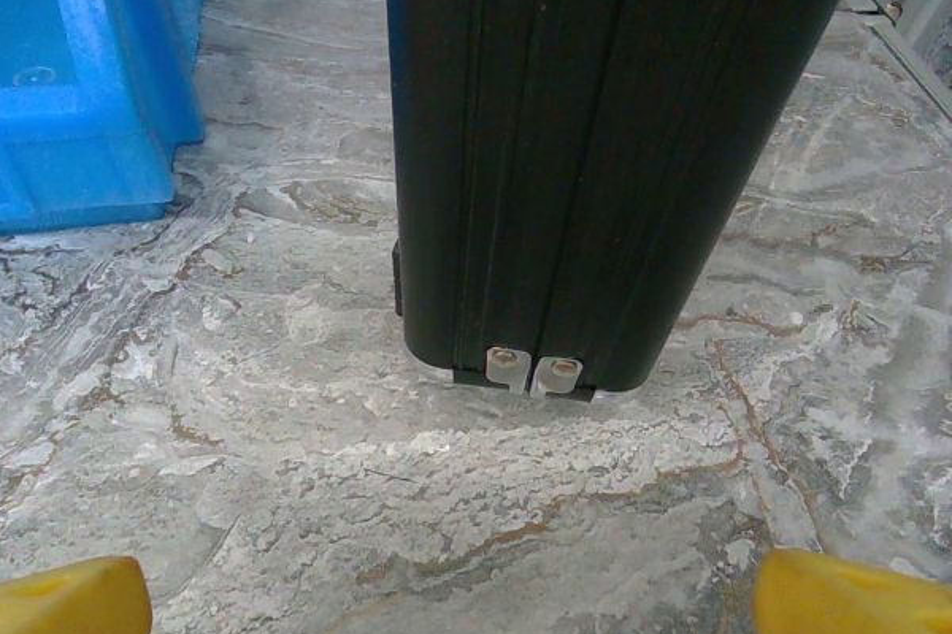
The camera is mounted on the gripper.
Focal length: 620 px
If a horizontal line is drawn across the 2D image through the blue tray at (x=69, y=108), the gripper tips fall below it.
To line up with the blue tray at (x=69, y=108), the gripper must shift left.
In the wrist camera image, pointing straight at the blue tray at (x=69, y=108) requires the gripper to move up.
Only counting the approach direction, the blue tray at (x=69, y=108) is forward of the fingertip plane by 11.1 cm.
